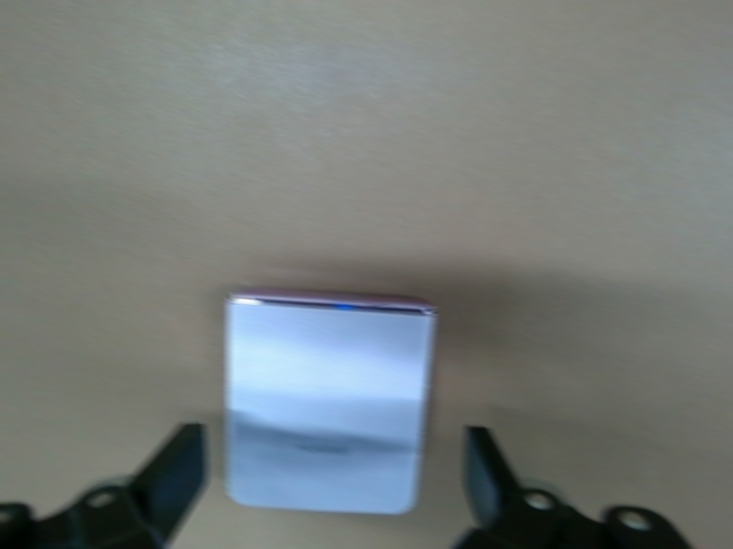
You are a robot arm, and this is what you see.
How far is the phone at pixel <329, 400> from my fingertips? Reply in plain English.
15 mm from the fingertips.

